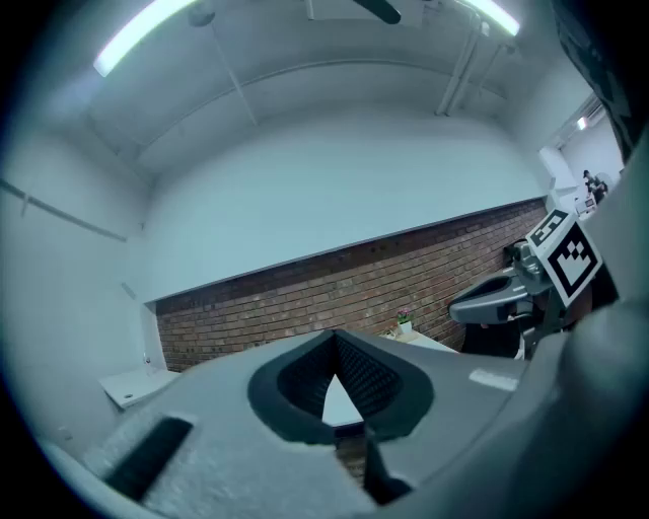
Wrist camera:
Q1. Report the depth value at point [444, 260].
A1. 101.9 cm

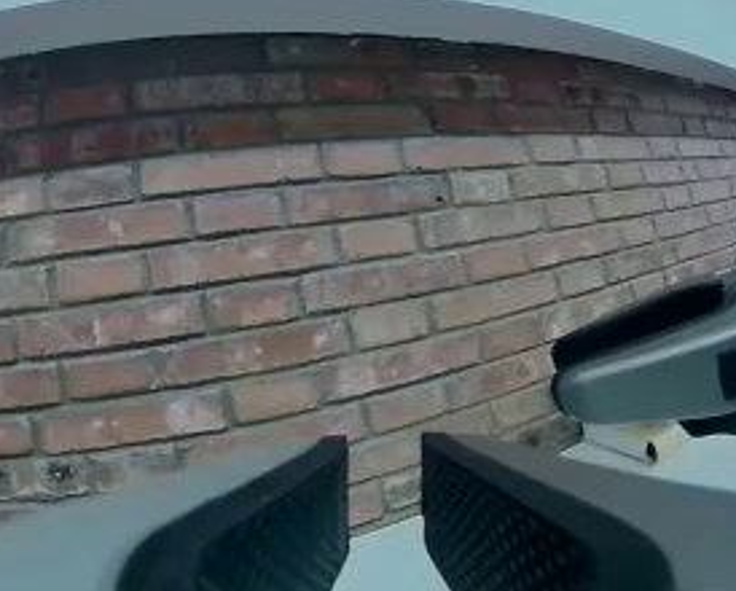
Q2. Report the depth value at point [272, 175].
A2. 49.9 cm

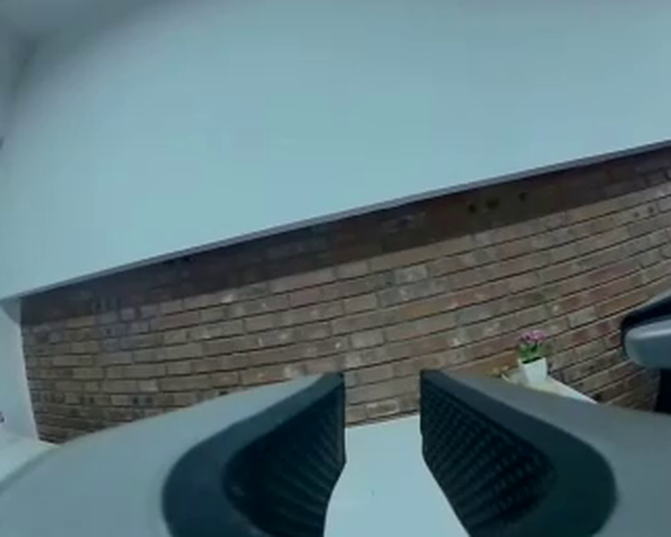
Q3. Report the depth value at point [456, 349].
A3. 96.8 cm

